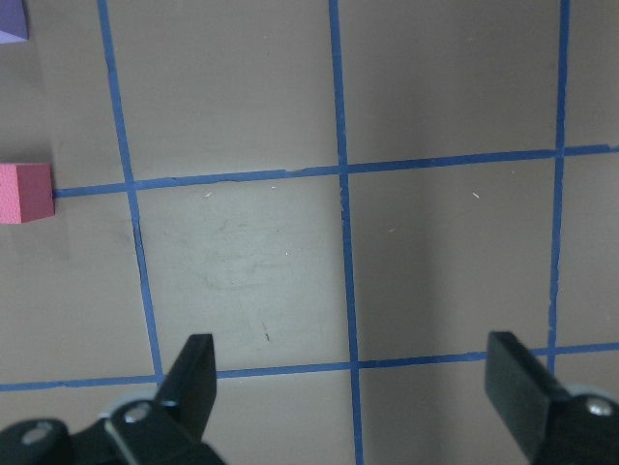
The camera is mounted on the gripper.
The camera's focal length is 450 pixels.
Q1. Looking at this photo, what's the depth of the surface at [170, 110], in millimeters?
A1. 490 mm

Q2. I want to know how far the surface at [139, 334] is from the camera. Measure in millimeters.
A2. 544 mm

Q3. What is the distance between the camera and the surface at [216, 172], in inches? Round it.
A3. 20 in

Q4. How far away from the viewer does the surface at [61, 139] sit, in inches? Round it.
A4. 20 in

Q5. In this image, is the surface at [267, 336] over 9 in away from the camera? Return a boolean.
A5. true

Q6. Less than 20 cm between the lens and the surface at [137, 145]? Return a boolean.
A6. false

